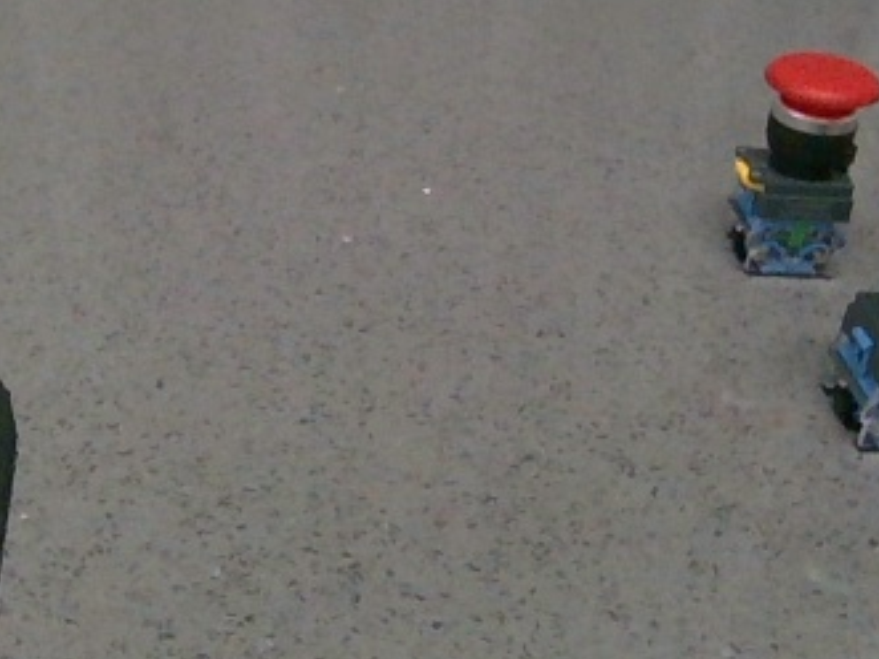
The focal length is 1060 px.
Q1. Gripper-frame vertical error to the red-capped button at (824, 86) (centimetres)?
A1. down by 8.0 centimeters

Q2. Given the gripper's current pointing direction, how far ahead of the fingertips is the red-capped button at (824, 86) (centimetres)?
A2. about 24.7 centimeters

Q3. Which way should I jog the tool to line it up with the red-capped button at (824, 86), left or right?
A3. right

